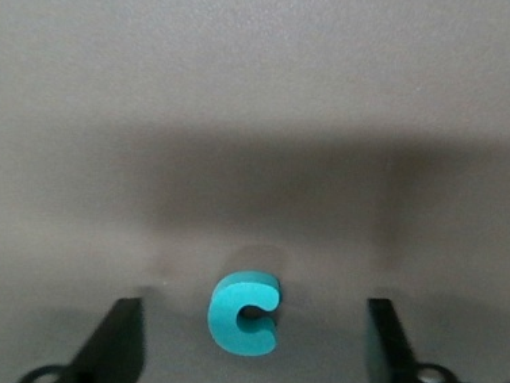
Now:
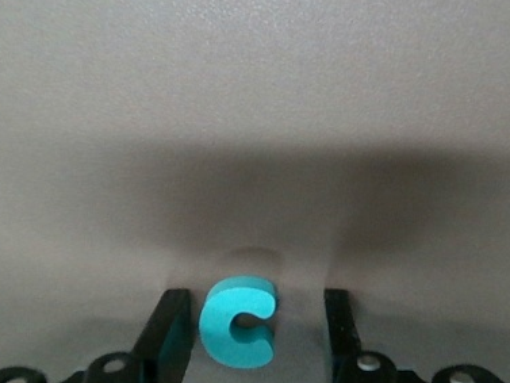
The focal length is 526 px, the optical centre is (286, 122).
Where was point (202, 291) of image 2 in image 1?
[206, 282]
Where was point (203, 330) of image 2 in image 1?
[211, 321]
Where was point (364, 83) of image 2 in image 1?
[367, 95]
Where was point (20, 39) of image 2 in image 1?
[43, 45]
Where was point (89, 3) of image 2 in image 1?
[110, 12]
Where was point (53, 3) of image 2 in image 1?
[75, 11]
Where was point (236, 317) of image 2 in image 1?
[242, 309]
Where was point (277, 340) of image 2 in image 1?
[280, 330]
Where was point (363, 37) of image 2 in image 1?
[367, 52]
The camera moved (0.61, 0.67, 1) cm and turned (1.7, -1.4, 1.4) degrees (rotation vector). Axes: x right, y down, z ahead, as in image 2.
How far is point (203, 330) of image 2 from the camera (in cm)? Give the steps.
Same point in image 1: (211, 321)
Lens distortion: small
Without the rotation = (211, 321) rotated by (-1.7, 1.4, -1.4) degrees = (228, 340)
Shift in x = 228 - 203 = 25 px
Pixels from centre = 228 - 286 = -58 px
Depth = (focal length * move right - pixels from centre * move ahead) / shift = (526 * 0.61 - (-58) * 1) / 25 = (320.86 - (-58)) / 25 = 378.86 / 25 = 15.2 cm
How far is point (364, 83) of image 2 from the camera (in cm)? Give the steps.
Same point in image 1: (367, 95)
Lens distortion: small
Without the rotation = (367, 95) rotated by (-1.7, 1.4, -1.4) degrees = (380, 108)
Shift in y = 108 - 83 = 25 px
Pixels from centre = 108 - 122 = -14 px
Depth = (focal length * move down - pixels from centre * move ahead) / shift = (526 * 0.67 - (-14) * 1) / 25 = (352.42 - (-14)) / 25 = 366.42 / 25 = 14.7 cm
